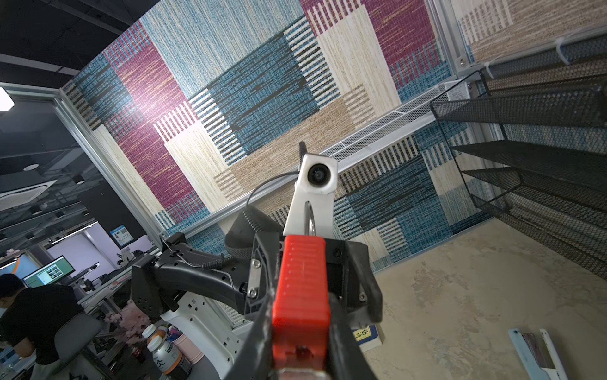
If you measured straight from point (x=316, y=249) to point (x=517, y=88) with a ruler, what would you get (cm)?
57.8
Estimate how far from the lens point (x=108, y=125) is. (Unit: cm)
65.4
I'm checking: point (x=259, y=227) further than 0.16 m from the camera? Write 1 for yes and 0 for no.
1
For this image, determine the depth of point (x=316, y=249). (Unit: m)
0.103
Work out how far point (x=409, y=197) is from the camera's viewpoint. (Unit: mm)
676
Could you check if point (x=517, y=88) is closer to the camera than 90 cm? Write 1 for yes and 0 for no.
1
